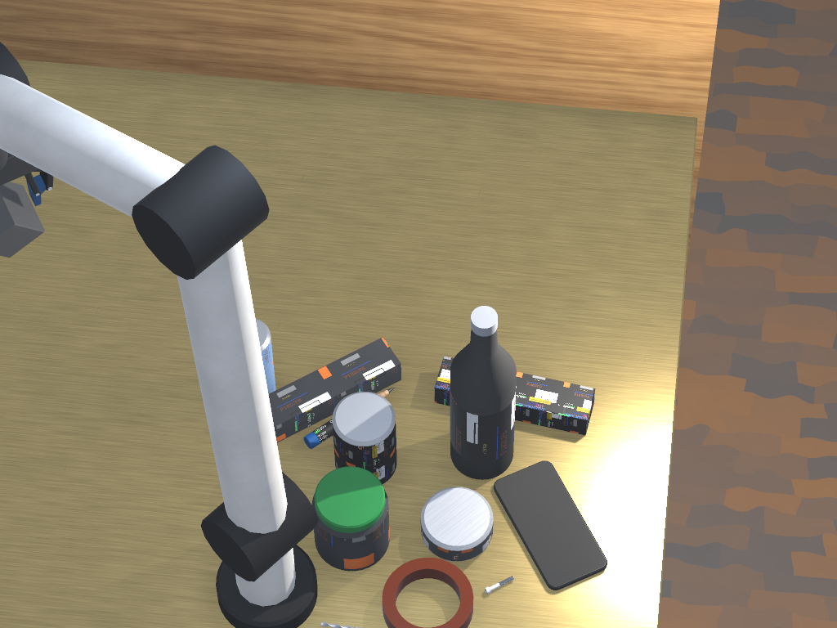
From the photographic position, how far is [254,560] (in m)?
3.191

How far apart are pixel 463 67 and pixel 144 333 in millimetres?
538

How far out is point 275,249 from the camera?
143.44 inches

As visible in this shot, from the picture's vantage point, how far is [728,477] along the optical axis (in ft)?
13.738

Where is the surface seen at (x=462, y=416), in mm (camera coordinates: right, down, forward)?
(51, 119, 3355)

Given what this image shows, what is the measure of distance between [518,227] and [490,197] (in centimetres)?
5.8

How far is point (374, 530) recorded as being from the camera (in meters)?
3.329

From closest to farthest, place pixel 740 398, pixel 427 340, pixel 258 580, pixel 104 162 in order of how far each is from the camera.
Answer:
pixel 104 162, pixel 258 580, pixel 427 340, pixel 740 398

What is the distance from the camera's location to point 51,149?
283.4 cm

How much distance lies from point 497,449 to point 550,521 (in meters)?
0.107

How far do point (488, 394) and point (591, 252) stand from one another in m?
0.399

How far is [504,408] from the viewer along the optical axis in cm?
334.0

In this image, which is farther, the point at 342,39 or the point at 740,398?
the point at 740,398

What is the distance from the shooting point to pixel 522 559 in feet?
11.169

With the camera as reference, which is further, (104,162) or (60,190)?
(60,190)

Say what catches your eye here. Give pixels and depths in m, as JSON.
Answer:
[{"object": "can", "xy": [365, 434], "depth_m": 3.370}, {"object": "phone", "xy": [550, 525], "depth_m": 3.419}]

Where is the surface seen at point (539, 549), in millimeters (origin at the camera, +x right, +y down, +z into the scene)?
(141, 275, 3402)

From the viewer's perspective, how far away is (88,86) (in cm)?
378.4
